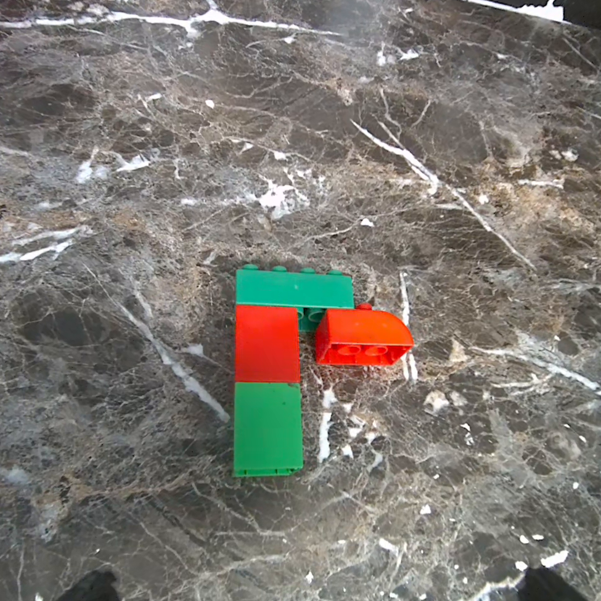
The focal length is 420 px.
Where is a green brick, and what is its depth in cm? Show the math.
Pixel: (267, 454)
Endpoints: (234, 429), (302, 429)
Apparent span = 302 − 234 = 68 px
Physical span ≈ 3.1 cm
Distance from the camera = focal length × physical span ÷ apparent span = 420 × 3.1 ÷ 68 = 19.1 cm
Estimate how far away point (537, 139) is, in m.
0.354
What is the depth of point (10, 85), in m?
0.264
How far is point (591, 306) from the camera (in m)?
0.302
